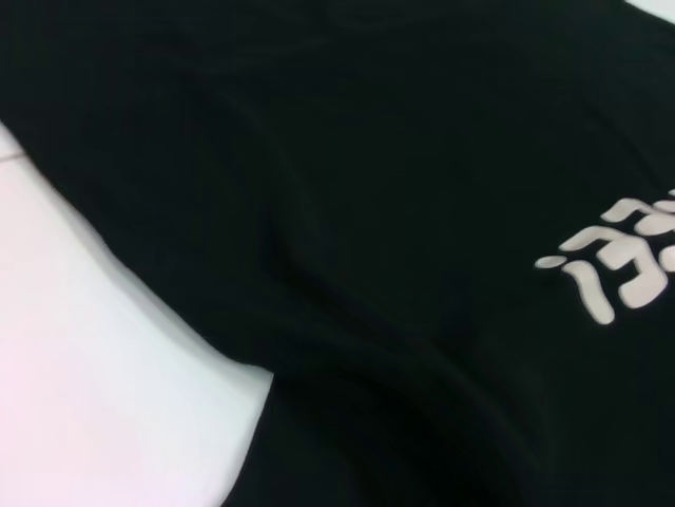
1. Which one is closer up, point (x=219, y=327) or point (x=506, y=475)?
Out of point (x=219, y=327) and point (x=506, y=475), closest to the camera is point (x=506, y=475).
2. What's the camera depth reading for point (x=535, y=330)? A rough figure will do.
The camera sees point (x=535, y=330) at a depth of 29 centimeters.
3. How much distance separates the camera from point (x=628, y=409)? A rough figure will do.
The camera's distance to point (x=628, y=409) comes out to 27 centimeters.
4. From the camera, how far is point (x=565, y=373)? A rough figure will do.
Looking through the camera, point (x=565, y=373) is about 27 centimeters away.
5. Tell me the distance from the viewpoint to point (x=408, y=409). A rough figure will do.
Looking through the camera, point (x=408, y=409) is about 24 centimeters away.
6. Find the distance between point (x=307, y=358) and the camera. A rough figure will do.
From where the picture was taken, point (x=307, y=358) is about 26 centimeters away.
